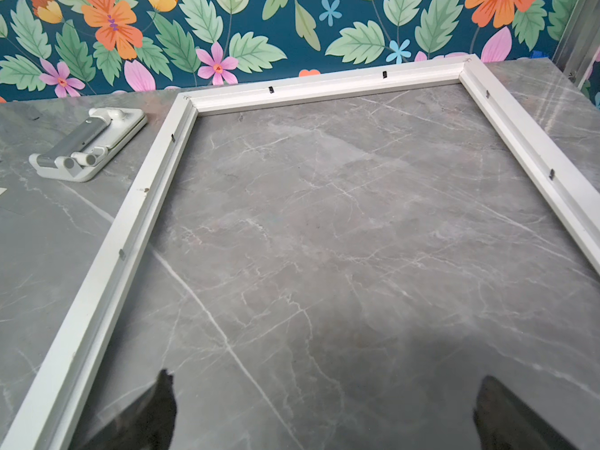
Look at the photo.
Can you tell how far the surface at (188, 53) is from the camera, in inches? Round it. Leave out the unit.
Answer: 17
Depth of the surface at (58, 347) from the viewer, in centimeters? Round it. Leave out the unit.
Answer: 18
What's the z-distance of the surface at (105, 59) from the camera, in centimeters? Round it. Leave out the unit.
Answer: 45
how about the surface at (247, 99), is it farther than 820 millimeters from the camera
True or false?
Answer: false
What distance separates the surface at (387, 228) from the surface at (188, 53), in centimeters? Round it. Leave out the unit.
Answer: 38
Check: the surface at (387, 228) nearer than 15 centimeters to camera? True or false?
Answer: false
